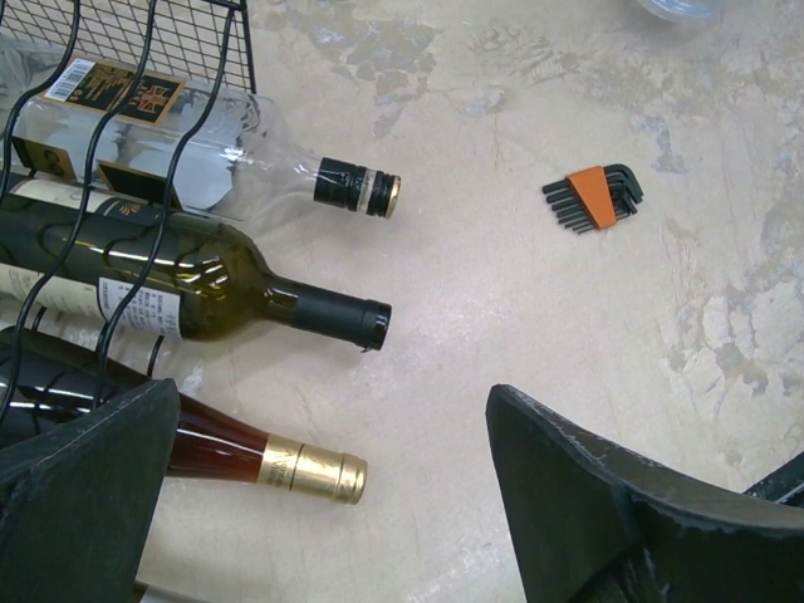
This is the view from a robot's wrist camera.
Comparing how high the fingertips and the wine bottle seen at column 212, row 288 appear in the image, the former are lower.
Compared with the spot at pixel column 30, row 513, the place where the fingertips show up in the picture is higher.
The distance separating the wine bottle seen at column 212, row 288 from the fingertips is 0.17 meters.
